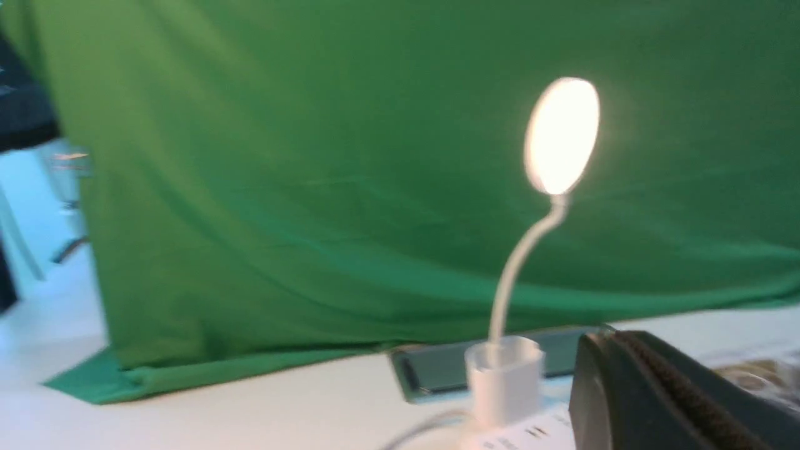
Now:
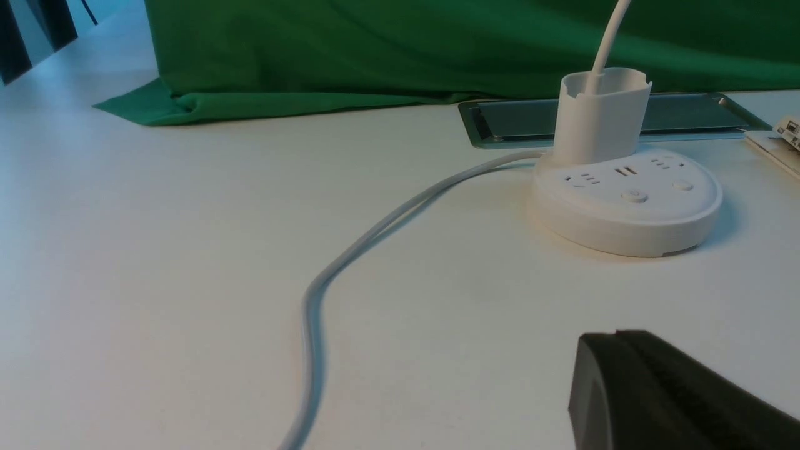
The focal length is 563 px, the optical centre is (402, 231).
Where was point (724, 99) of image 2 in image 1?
[610, 330]
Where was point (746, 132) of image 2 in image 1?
hidden
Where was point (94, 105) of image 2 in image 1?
[41, 382]
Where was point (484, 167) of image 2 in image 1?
[415, 429]
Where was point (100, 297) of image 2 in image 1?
out of view
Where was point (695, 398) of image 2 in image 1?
on the gripper
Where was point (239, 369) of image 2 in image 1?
out of view
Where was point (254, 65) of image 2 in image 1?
[200, 337]
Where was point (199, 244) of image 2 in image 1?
out of view
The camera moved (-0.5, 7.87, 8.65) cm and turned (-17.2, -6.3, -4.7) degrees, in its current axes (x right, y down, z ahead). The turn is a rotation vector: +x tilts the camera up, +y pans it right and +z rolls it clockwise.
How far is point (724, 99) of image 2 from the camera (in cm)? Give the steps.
In image 1: (610, 330)
Lens distortion: small
Corrected for the turn = (610, 330) rotated by (17.2, 6.3, 4.7) degrees = (679, 180)
Disparity in y = 180 - 99 = 81 px
Pixels from centre = 180 - 231 = -51 px
Depth = (focal length * move down - pixels from centre * move ahead) / disparity = (563 * 7.87 - (-51) * 8.65) / 81 = (4430.81 - (-441.15)) / 81 = 4871.96 / 81 = 60.1 cm
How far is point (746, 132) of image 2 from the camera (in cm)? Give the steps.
In image 1: hidden, so can't triangulate
Depth by eye ≈ 53.3 cm
